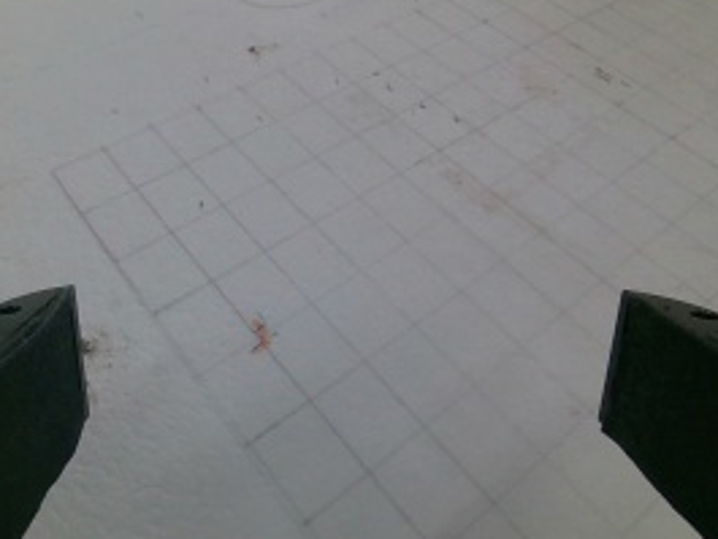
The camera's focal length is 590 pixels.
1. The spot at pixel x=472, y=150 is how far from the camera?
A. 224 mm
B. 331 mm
A
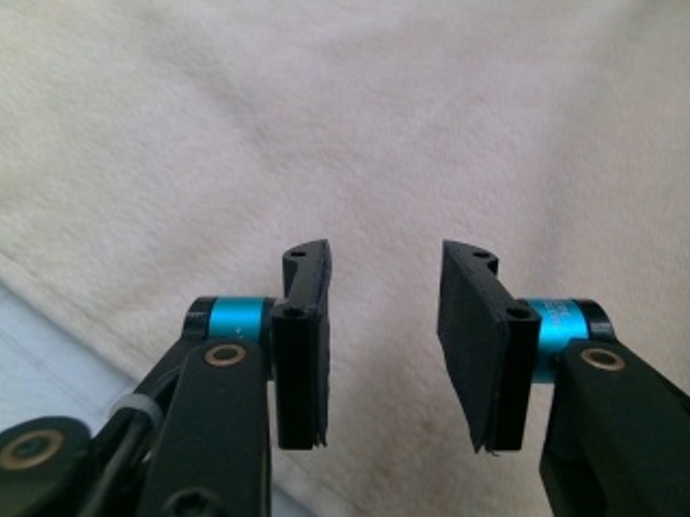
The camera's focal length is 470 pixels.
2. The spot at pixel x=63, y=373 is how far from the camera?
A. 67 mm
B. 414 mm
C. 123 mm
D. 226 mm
C
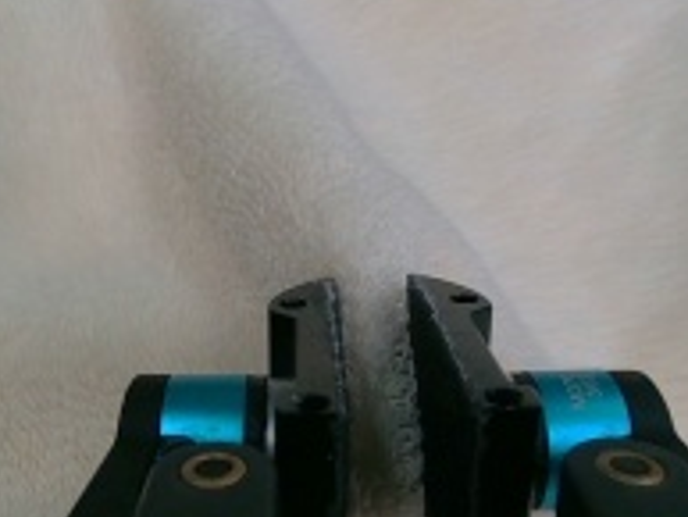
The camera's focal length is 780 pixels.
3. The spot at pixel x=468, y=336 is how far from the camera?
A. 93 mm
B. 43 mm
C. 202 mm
A
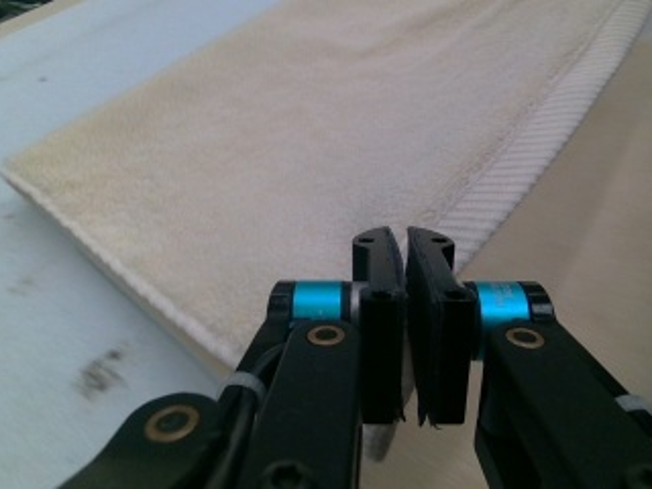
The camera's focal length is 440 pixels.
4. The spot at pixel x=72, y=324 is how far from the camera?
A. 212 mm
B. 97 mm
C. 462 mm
A
